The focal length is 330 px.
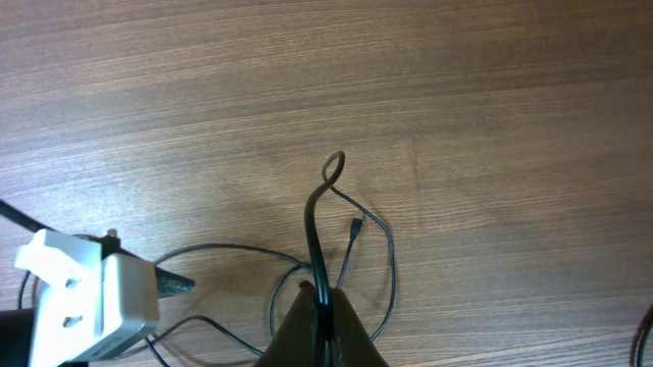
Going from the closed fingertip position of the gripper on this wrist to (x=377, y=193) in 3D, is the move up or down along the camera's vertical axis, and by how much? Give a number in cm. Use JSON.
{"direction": "up", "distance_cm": 2.4}

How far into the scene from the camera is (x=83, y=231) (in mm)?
340

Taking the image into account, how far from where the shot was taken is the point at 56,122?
1.179 feet

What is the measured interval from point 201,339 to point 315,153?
0.217m

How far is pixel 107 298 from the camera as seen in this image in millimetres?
155

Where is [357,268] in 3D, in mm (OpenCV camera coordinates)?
(34, 86, 330)

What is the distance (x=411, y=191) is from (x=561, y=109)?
7.42 inches

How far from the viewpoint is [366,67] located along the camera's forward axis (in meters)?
0.365

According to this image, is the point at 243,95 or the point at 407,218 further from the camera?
the point at 243,95

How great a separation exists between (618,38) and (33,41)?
2.172 ft

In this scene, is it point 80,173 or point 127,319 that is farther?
point 80,173

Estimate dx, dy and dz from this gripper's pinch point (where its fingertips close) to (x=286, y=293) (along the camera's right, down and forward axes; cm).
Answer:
(-3.6, 7.4, 23.2)

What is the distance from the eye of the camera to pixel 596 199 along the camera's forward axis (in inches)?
13.29

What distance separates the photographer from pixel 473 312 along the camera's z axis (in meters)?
0.322

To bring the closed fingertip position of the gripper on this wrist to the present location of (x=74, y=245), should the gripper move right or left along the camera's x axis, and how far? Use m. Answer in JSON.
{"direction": "left", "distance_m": 0.124}

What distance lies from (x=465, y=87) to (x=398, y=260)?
201mm

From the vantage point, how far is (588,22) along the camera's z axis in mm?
370

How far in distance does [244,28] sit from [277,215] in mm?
217

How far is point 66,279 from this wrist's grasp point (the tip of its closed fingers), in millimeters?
141

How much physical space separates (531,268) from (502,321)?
0.060 meters

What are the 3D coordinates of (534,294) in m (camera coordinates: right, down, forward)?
(0.208, 0.110, 0.323)

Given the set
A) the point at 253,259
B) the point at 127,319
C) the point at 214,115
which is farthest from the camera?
the point at 214,115

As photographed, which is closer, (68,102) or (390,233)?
(390,233)

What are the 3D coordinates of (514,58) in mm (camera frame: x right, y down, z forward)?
(213, -138, 364)

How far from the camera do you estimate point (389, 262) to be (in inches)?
13.02

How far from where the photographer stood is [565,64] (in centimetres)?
36.2

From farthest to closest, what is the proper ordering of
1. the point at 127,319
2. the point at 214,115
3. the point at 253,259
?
the point at 214,115 → the point at 253,259 → the point at 127,319
